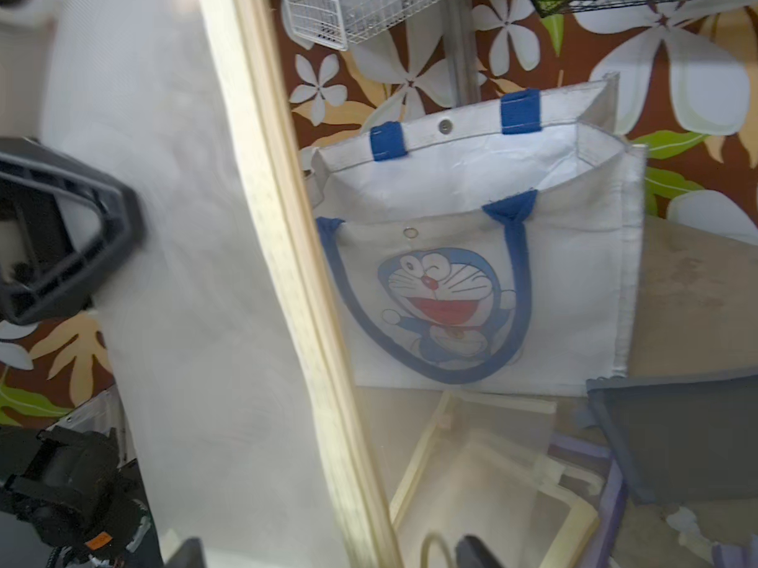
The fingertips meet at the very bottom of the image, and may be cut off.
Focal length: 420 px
Q1. Is my end effector aligned on the pouch at (200, 338) inside 3.6 cm?
A1. no

Q2. Would lining up on the bag at (477, 288) mean heading right?
A2. yes

Q3. Teleop check — nudging the hand 9 cm forward, would it still be short of the pouch at (200, 338)?
A3. no

Q4. Along the approach direction, how far is the bag at (477, 288) past the fingertips?
A4. 28.5 cm

